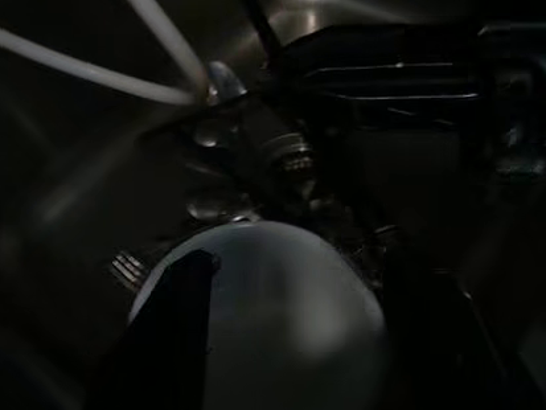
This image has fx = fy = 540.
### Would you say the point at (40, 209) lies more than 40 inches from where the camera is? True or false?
False

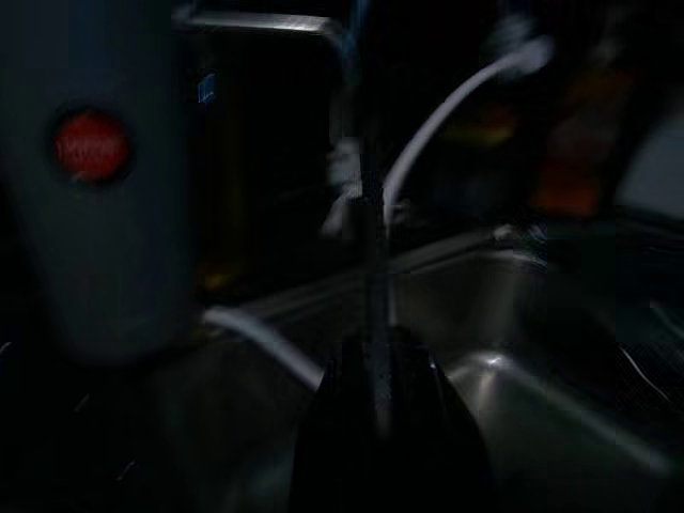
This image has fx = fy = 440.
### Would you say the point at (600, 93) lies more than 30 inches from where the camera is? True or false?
False

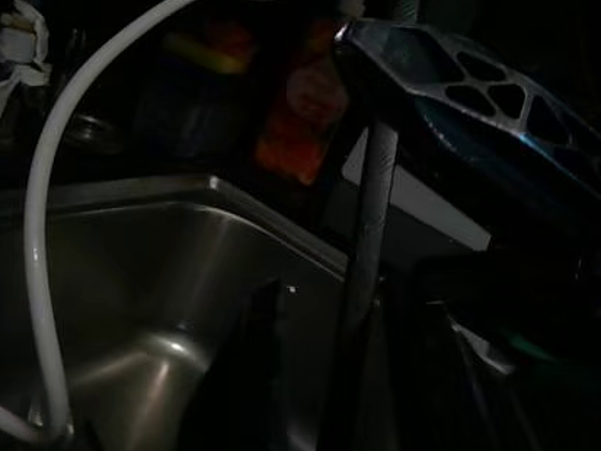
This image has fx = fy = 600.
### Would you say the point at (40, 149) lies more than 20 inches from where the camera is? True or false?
False

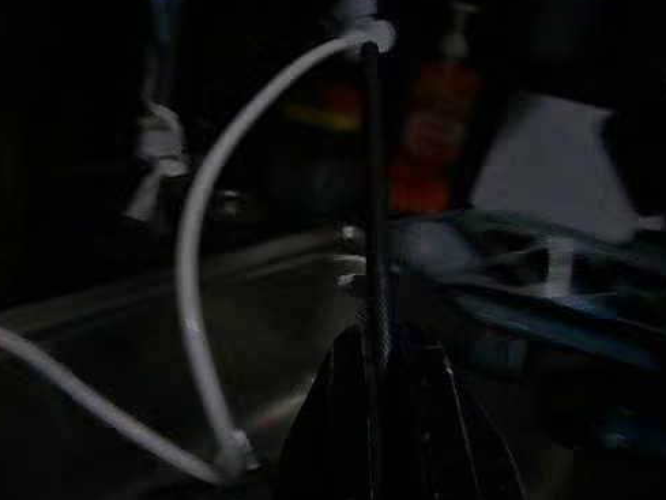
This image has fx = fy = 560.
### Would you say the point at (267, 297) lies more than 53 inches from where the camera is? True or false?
False

